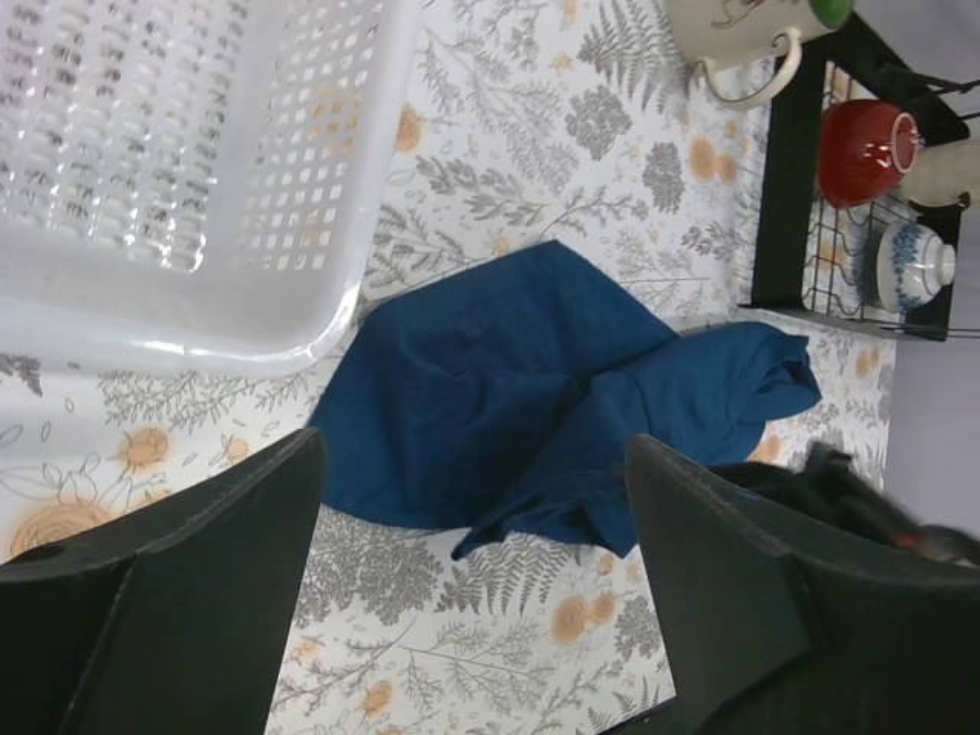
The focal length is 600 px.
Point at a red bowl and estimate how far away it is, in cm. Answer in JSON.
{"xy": [868, 138], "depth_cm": 60.0}
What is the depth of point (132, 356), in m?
0.20
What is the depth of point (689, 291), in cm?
55.7
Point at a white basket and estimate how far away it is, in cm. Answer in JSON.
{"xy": [195, 146], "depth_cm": 30.1}
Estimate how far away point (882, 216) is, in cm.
75.0
